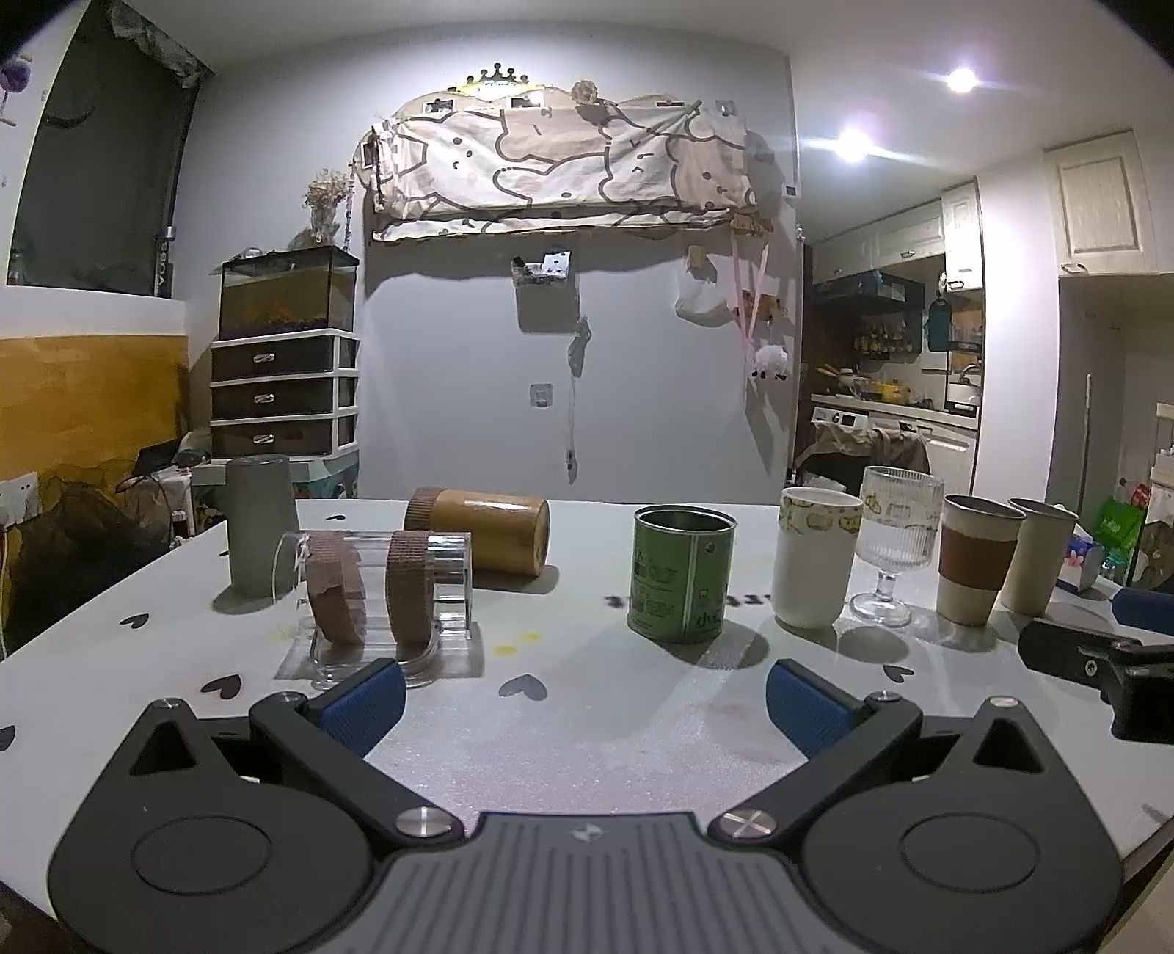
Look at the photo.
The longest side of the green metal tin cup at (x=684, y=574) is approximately 10 centimetres.
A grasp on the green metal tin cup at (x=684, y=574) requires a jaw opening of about 7 centimetres.
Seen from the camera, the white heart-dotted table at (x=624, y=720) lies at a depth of 29 centimetres.
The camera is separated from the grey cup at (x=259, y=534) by 40 centimetres.
